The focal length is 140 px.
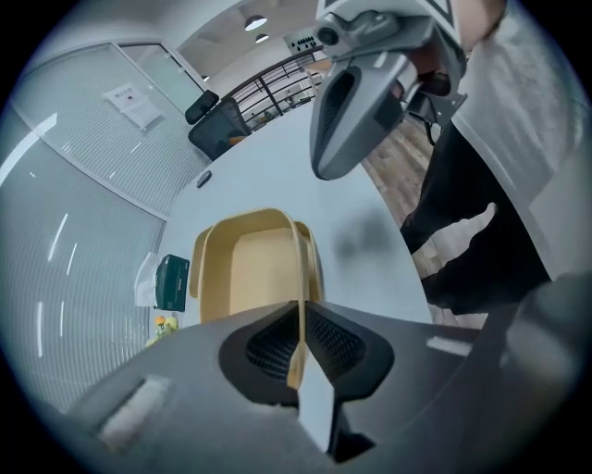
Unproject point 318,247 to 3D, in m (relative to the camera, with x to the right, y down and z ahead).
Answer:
(0.035, 0.022, 0.223)

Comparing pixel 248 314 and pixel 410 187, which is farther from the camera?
pixel 410 187

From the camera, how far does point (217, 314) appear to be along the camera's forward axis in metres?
0.141

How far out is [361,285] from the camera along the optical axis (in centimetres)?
17.4

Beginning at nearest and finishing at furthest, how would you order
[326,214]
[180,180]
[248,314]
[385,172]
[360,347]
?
[360,347] → [248,314] → [326,214] → [180,180] → [385,172]

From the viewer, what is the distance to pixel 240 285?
15.8 cm

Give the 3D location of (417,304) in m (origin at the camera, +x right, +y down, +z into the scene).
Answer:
(0.153, 0.089, 0.133)

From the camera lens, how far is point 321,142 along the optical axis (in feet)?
0.341

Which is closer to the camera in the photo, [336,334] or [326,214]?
[336,334]

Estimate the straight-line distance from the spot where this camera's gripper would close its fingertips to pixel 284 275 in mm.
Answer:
45

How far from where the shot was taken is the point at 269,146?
0.424 meters

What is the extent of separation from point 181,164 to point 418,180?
1.878 m

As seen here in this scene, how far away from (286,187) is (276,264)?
211 mm

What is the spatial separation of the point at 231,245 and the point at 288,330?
0.116m

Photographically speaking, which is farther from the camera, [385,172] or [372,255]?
[385,172]

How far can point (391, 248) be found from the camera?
0.572ft

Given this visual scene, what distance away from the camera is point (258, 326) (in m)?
0.067

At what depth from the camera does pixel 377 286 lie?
0.540ft

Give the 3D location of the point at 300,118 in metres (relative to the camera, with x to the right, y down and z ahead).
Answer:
(0.011, -0.429, 0.432)

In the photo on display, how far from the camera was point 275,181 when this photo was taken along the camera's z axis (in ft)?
1.093

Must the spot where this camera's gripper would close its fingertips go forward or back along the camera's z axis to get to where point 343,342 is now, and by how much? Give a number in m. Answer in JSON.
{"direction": "back", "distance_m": 0.045}

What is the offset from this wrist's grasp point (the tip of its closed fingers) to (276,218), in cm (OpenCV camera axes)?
(-3.0, -7.0, 3.1)

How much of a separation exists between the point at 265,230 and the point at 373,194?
7.35 inches

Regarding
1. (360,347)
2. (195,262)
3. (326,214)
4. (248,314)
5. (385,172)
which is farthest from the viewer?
(385,172)

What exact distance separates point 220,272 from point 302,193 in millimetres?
209

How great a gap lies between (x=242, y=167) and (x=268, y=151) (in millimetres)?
108

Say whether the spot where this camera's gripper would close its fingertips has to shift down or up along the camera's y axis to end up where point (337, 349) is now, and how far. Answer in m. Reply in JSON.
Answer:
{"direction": "down", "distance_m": 0.018}
